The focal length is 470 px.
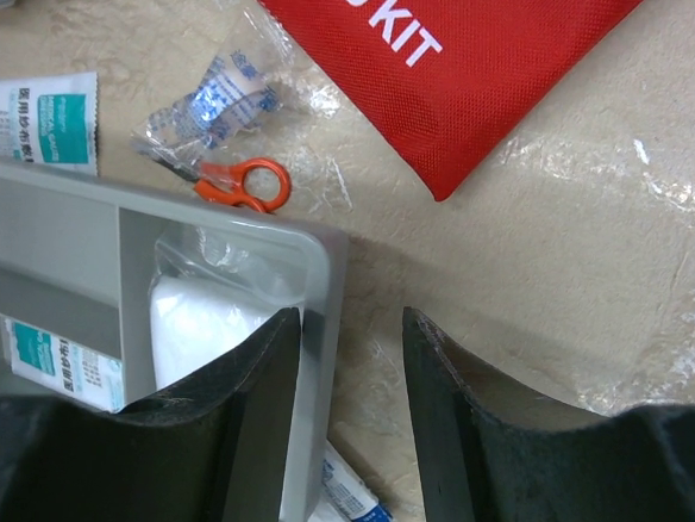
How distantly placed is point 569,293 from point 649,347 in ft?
0.112

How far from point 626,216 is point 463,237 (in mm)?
59

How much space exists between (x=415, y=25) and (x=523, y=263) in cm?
9.7

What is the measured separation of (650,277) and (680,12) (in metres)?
0.091

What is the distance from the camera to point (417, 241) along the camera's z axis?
19.6 centimetres

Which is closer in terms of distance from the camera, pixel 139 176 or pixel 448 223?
pixel 448 223

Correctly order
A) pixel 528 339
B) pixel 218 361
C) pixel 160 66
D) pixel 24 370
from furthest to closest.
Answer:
pixel 24 370, pixel 160 66, pixel 528 339, pixel 218 361

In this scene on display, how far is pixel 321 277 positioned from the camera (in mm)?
146

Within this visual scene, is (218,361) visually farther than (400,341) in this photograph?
No

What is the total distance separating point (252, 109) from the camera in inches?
7.45

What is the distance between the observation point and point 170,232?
0.195m

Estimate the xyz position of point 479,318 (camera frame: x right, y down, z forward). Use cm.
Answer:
(5.4, 2.4, 19.1)

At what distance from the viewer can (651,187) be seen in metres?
0.165

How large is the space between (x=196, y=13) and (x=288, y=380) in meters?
0.181

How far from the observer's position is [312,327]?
15.0 centimetres

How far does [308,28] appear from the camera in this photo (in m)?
0.180

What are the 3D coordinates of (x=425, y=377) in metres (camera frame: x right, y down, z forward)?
(0.017, 0.025, 0.101)

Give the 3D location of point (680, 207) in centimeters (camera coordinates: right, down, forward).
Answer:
(11.8, -1.9, 16.3)

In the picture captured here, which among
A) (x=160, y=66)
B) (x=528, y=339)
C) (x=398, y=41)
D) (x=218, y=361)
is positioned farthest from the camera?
(x=160, y=66)

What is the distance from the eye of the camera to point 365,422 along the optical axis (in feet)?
0.700

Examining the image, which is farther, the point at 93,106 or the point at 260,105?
the point at 93,106

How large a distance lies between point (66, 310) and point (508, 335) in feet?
0.684

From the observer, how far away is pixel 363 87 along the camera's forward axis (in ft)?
0.576
